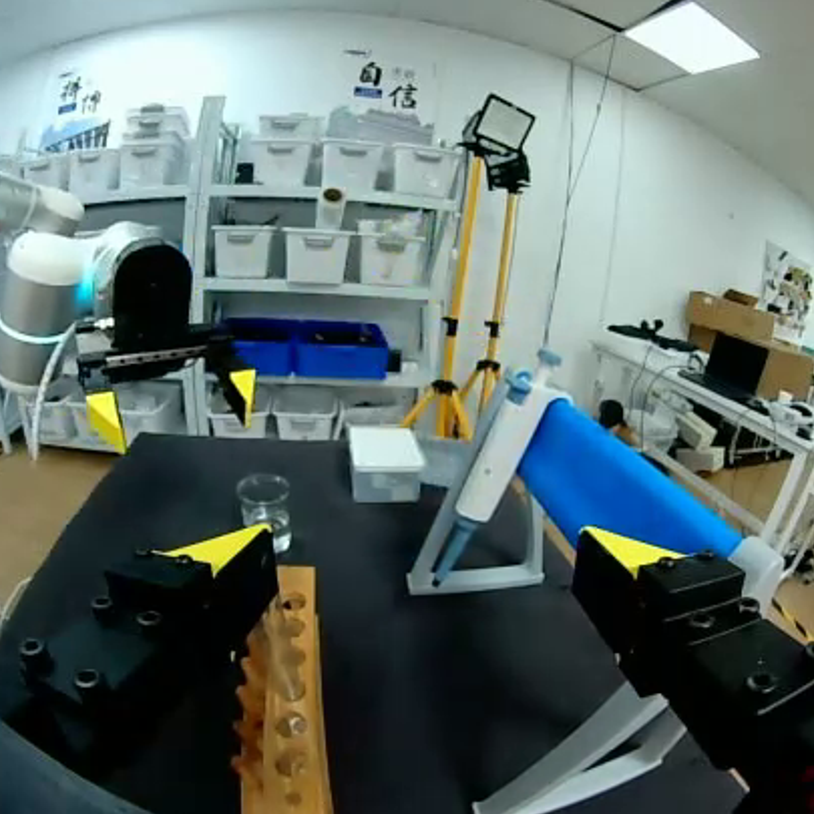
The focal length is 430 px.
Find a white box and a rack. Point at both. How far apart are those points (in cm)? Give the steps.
White box: at (384, 461), depth ≈ 61.1 cm
Rack: at (282, 708), depth ≈ 20.7 cm
Difference in the image plane ≈ 10.7 cm
Depth difference = 61.1 - 20.7 = 40.4 cm
Straight-line distance = sqrt(difference in the image plane^2 + depth difference^2) = sqrt(10.7^2 + 40.4^2) = 41.8 cm
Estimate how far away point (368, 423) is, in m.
2.218
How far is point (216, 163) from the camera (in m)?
1.558
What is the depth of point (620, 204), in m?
2.524
